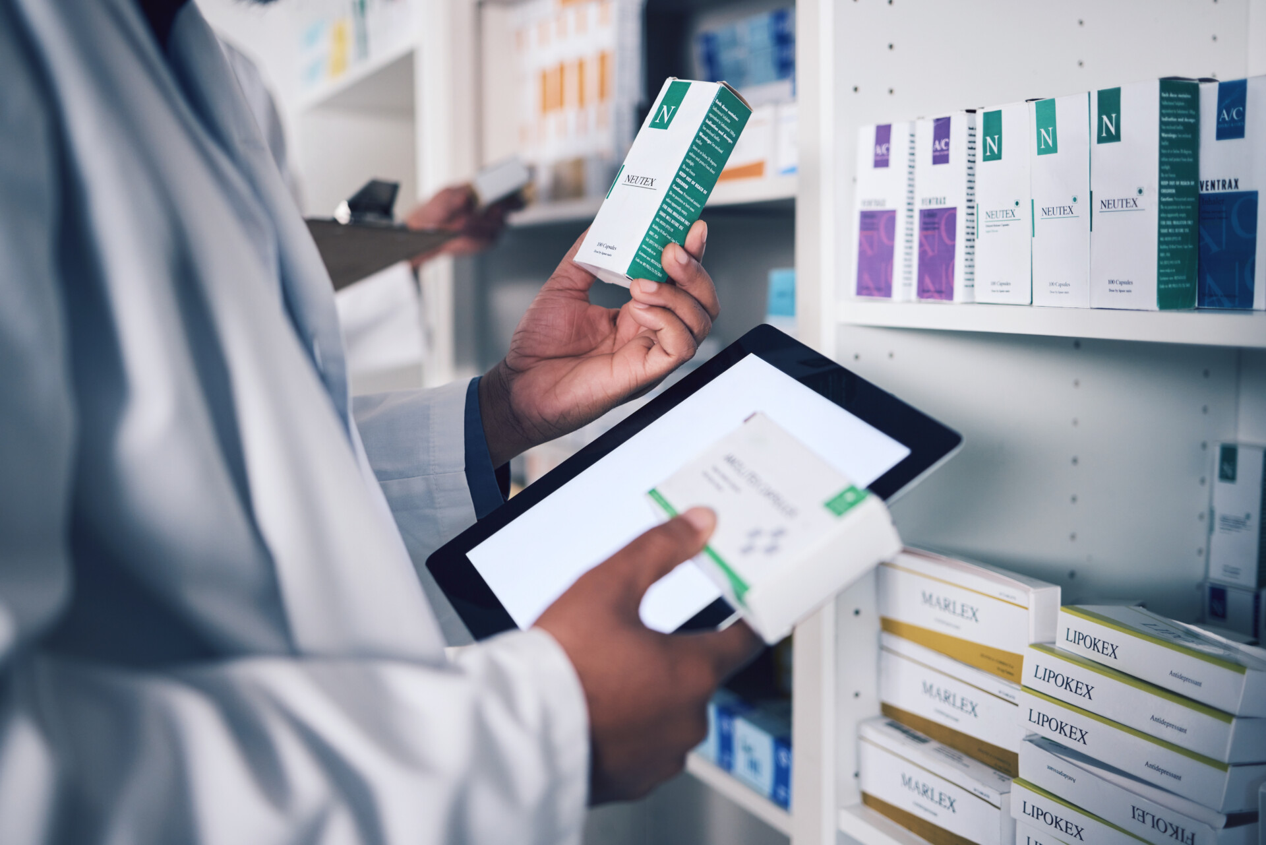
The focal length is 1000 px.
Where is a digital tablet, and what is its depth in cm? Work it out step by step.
Pixel: (651, 455)
Opposite edges: (442, 588), (883, 390)
Size in the image = √((883 - 442)² + (588 - 390)²) = 483 px
Real size ≈ 25.8 cm
Distance = focal length × real size / size in the image = 1000 × 25.8 / 483 = 53.4 cm
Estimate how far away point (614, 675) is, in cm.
37.9
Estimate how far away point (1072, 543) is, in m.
0.703
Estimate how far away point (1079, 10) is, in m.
0.665
